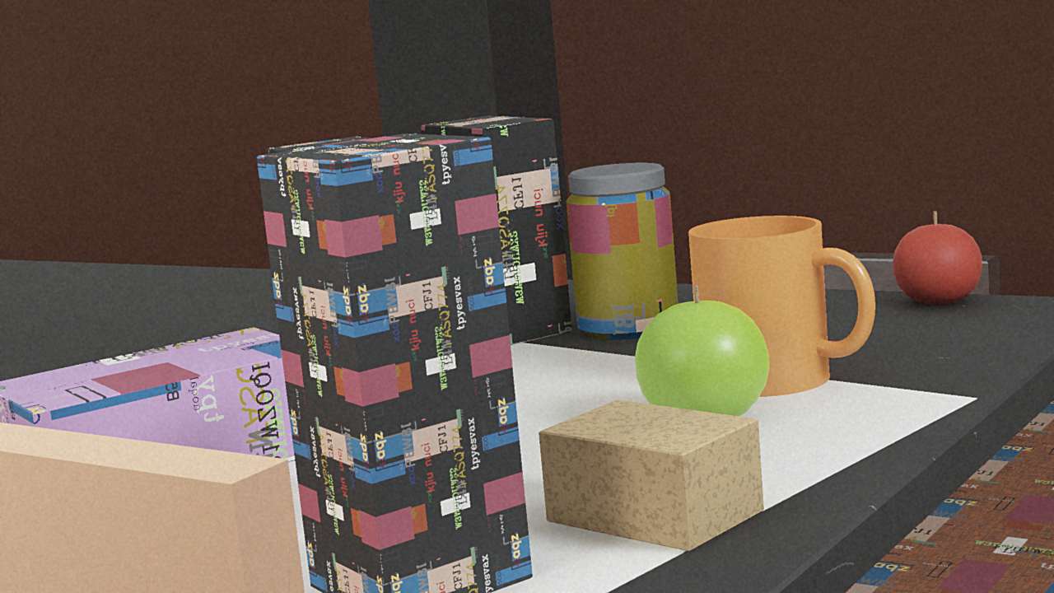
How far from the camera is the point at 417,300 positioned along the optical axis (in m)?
0.639

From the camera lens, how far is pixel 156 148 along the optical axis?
16.635 ft

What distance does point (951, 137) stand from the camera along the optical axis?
358.5 cm

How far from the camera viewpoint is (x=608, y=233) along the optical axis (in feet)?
3.630

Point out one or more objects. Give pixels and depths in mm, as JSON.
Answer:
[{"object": "mug", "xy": [781, 291], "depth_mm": 931}]

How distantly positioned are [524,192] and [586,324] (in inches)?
4.17

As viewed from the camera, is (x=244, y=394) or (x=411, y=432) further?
(x=244, y=394)

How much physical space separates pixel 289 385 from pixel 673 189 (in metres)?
3.392

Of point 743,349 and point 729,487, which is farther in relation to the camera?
point 743,349

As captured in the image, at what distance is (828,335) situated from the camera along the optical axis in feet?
3.549

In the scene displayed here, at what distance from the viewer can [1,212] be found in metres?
5.593

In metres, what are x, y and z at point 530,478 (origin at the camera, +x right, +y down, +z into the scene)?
(0.002, 0.096, 0.830)

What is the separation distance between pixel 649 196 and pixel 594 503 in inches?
16.23

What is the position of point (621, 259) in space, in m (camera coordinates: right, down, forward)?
(0.067, -0.027, 1.109)

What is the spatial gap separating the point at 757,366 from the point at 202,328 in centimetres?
59.2

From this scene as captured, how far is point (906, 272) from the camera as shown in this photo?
3.695 ft

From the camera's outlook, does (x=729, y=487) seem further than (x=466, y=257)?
Yes

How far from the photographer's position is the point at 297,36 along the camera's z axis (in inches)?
182.29
